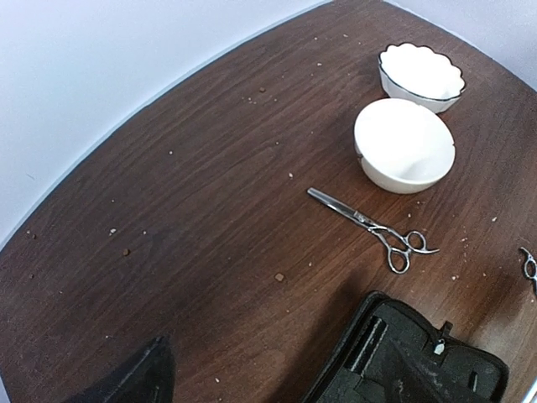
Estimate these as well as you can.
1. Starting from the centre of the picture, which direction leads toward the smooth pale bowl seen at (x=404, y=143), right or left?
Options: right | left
right
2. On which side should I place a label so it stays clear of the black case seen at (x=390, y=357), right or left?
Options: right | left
left
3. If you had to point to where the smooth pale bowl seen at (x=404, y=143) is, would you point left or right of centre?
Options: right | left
right
